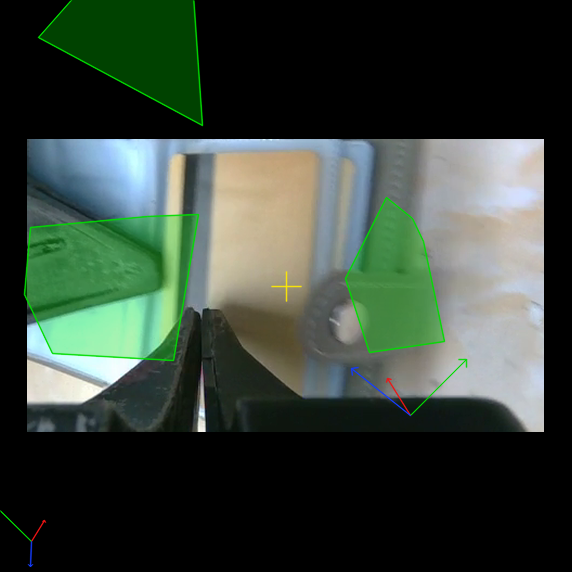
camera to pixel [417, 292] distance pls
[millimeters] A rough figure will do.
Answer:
The camera is 142 mm from pixel [417, 292].
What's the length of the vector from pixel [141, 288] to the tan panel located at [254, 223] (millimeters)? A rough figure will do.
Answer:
That's roughly 45 mm.
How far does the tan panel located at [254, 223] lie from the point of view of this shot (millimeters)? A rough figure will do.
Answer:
152 mm from the camera.
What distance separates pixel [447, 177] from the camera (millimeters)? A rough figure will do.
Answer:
137 mm.
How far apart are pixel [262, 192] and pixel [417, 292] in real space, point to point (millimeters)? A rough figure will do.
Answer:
approx 55 mm
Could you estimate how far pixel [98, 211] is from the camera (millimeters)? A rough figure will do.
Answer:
It's roughly 171 mm from the lens.
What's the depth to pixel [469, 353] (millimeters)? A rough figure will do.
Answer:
Approximately 139 mm.
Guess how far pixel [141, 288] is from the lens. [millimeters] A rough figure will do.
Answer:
157 mm, roughly.
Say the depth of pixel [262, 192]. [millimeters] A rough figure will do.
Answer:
Somewhere near 150 mm.
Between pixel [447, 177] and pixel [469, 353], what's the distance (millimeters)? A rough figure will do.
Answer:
Roughly 49 mm in a straight line.
